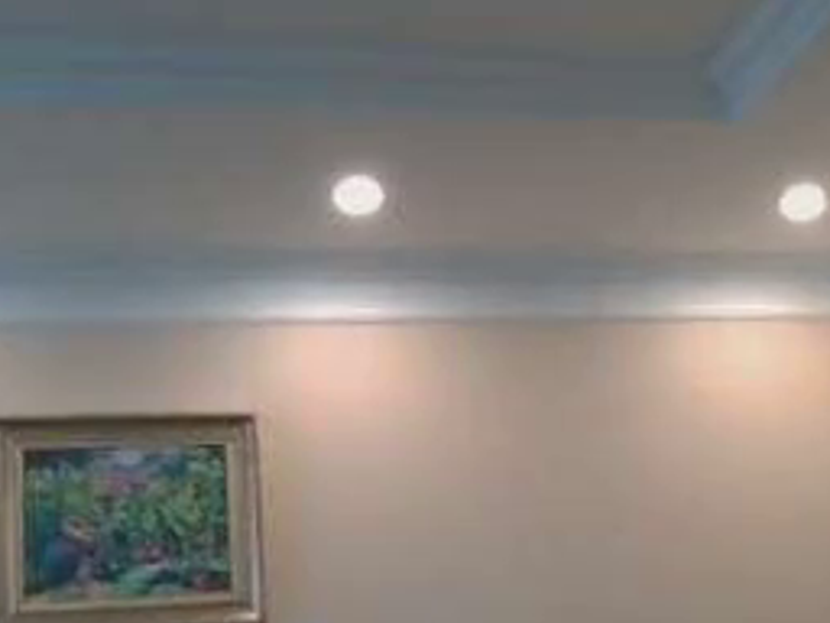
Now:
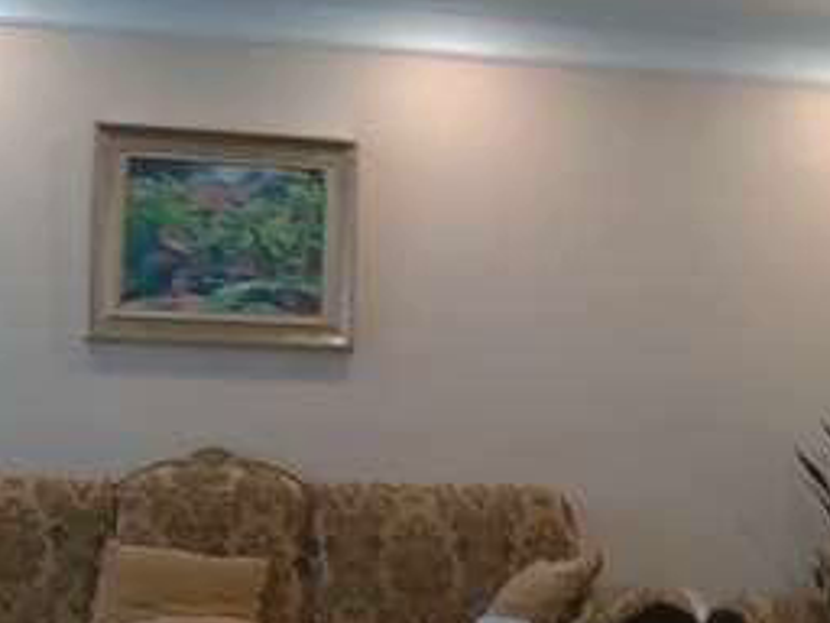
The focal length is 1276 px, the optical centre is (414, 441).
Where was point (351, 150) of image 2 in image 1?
[249, 423]
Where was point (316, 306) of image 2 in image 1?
[225, 583]
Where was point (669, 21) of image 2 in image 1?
[548, 271]
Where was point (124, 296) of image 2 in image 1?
[28, 591]
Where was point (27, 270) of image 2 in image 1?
out of view
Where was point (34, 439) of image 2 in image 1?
out of view
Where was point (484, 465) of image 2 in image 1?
out of view
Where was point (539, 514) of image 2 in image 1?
out of view
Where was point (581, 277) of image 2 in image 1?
[489, 527]
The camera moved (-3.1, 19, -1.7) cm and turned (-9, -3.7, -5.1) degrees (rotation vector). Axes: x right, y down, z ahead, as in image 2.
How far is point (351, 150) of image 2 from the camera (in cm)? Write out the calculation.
In image 1: (249, 423)
Lens distortion: small
Without the rotation = (249, 423) rotated by (9, 3.7, 5.1) degrees = (342, 210)
Disparity in y = 210 - 150 = 60 px
Pixels from centre = 210 - 441 = -231 px
Depth = (focal length * move down - pixels from centre * move ahead) / disparity = (1276 * 19 - (-231) * (-1.7)) / 60 = (24244 - 392.7) / 60 = 23851.3 / 60 = 397.5 cm
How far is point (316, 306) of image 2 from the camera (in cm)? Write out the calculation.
In image 1: (225, 583)
Lens distortion: small
Without the rotation = (225, 583) rotated by (9, 3.7, 5.1) degrees = (306, 368)
Disparity in y = 368 - 306 = 62 px
Pixels from centre = 368 - 441 = -73 px
Depth = (focal length * move down - pixels from centre * move ahead) / disparity = (1276 * 19 - (-73) * (-1.7)) / 62 = (24244 - 124.1) / 62 = 24119.9 / 62 = 389.0 cm
